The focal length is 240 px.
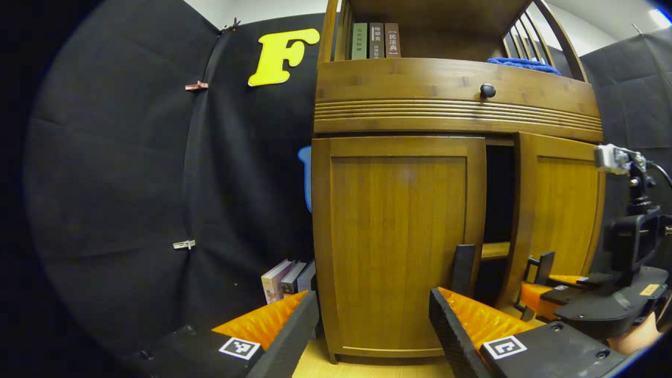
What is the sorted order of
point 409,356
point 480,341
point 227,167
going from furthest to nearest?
point 227,167 > point 409,356 > point 480,341

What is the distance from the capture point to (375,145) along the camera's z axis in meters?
0.355

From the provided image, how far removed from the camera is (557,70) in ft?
0.919

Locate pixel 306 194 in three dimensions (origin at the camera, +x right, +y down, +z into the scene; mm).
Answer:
(-104, 23, 833)

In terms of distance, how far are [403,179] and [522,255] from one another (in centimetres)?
24.4

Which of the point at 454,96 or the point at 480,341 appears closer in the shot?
the point at 480,341

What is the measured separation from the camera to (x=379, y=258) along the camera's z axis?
1.244 feet

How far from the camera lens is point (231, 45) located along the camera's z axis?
2.796 feet

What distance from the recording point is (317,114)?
0.374 meters

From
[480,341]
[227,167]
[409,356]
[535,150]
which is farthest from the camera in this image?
[227,167]

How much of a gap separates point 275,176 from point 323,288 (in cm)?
55.9

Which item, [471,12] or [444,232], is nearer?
[444,232]

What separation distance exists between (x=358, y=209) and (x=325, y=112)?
18.8cm

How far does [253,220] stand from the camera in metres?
0.883

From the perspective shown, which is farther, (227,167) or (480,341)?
(227,167)

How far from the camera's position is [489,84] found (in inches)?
11.11

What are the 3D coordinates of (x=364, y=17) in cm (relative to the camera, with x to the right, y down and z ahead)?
(7.0, -68.1, 61.8)

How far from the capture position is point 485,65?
0.971 feet

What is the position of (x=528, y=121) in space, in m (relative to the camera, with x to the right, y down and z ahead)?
(0.313, -0.127, 0.280)

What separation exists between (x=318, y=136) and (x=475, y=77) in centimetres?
29.2

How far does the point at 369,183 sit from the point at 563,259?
417 millimetres

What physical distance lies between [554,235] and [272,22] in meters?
1.358

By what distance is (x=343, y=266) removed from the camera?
395 millimetres
